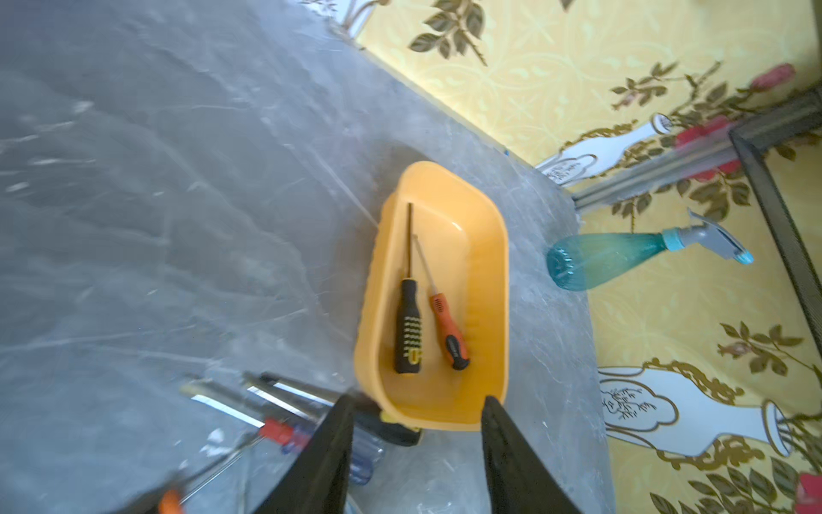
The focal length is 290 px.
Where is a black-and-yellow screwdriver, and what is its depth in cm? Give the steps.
Position in the image: (409, 324)
Edge pixels: (408, 204), (408, 373)
Span in pixels = 373 - 204 = 169 px
True span: about 18.8 cm
Distance = focal length * true span / span in pixels = 290 * 18.8 / 169 = 32.3 cm
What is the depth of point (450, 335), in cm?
32.9
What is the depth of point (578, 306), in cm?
55.9
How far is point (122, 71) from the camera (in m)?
0.234
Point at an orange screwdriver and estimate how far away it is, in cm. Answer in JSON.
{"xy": [446, 327], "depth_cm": 33.4}
